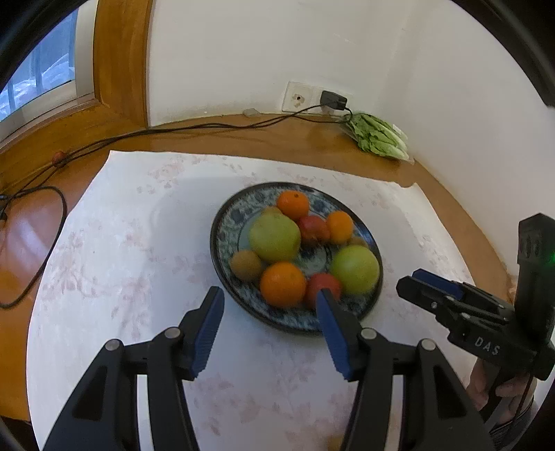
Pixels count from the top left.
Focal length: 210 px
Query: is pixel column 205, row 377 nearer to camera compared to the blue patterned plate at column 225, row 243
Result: Yes
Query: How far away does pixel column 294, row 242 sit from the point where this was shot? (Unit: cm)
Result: 17.2 cm
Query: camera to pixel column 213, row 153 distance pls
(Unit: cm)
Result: 31.0 cm
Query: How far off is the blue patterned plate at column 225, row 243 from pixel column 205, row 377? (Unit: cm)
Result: 11.4 cm
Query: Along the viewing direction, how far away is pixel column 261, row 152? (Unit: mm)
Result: 339 mm
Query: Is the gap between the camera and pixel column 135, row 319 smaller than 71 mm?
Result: No
